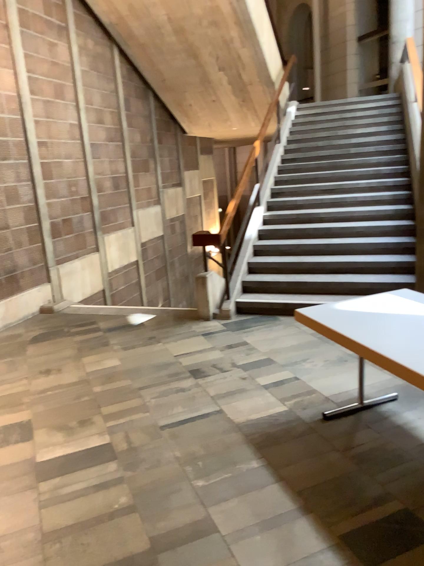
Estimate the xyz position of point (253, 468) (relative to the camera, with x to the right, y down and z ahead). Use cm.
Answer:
(23, 105, 254)

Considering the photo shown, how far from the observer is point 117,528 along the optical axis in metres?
2.19

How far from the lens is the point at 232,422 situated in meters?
3.02

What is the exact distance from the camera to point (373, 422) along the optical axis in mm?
2895

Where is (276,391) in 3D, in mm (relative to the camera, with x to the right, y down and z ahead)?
(473, 832, 3387)

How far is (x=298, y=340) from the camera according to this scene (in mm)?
4266

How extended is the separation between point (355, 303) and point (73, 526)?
6.48 feet

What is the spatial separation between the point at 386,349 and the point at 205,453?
121 cm

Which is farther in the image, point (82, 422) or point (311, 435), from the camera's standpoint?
point (82, 422)

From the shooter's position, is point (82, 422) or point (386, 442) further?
point (82, 422)

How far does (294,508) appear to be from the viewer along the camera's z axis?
2234 millimetres

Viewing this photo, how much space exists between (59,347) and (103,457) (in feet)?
6.58

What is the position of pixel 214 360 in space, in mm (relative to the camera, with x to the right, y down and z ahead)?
(27, 716, 3996)

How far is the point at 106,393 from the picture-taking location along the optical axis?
353 cm

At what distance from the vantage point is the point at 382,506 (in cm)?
220

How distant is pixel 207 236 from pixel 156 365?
1604mm

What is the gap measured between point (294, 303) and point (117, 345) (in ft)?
6.14

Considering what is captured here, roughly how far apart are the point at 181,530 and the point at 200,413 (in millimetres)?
1031

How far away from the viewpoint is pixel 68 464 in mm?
2699

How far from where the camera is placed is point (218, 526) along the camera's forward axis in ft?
7.11
